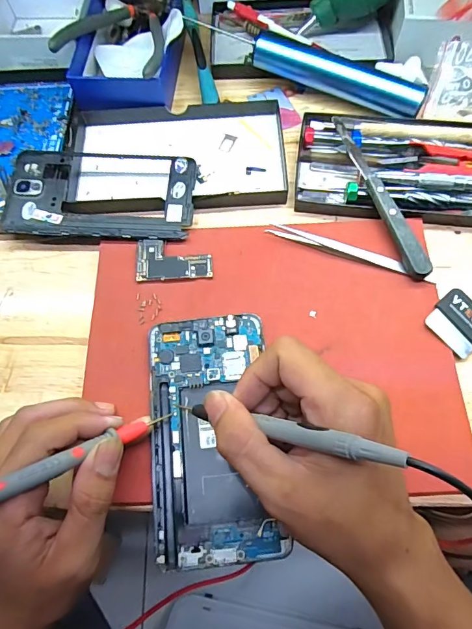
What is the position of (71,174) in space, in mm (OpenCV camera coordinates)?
(-134, -115, 344)

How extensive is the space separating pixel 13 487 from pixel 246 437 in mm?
108

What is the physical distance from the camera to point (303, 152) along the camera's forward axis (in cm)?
36.0

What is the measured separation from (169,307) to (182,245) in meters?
0.051

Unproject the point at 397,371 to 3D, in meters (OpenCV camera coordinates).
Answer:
(0.106, 0.037, 0.277)

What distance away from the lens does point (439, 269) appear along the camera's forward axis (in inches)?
12.44

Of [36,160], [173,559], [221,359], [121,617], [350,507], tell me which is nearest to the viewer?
[350,507]

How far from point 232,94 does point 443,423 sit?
0.338 meters

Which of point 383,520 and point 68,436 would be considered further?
point 68,436

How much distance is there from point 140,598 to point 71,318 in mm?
801

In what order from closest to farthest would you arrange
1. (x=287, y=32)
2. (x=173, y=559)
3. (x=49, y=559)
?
1. (x=49, y=559)
2. (x=173, y=559)
3. (x=287, y=32)

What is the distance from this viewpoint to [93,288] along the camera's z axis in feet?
1.034

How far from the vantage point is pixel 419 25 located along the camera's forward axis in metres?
0.371

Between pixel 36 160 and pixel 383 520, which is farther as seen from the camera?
pixel 36 160

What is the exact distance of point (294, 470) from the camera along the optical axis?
191 millimetres

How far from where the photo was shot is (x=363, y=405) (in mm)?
185

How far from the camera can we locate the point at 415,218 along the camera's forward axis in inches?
12.74

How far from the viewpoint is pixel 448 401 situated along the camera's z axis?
26.9 cm

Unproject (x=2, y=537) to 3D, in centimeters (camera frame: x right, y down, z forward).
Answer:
(-10.7, 10.2, 19.3)

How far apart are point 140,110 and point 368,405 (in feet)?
1.075

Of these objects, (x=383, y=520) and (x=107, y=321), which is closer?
(x=383, y=520)

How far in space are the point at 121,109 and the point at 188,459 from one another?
1.008ft

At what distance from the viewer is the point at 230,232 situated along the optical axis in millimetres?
324
